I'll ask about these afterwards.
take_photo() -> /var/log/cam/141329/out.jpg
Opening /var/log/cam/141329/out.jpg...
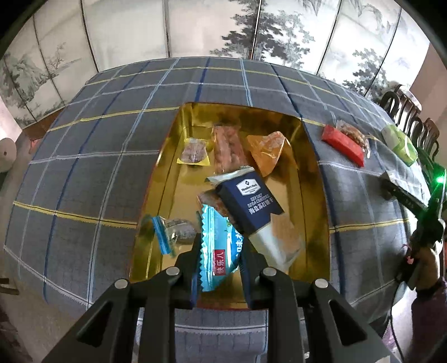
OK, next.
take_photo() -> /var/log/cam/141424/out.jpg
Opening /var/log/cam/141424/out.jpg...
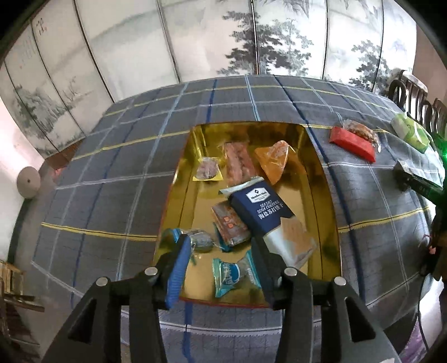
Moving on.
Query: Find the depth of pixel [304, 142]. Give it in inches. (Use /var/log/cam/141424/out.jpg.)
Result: Roughly 9.0 inches.
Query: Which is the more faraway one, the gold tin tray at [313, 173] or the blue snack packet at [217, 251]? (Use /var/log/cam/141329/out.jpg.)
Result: The gold tin tray is further away.
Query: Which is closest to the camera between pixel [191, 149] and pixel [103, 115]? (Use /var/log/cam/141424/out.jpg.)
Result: Closer: pixel [191, 149]
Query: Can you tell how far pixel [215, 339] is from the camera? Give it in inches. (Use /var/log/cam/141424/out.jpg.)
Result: That's 5.2 inches.
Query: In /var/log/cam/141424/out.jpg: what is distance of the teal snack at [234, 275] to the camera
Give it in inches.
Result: The teal snack at [234, 275] sits about 5.9 inches away.
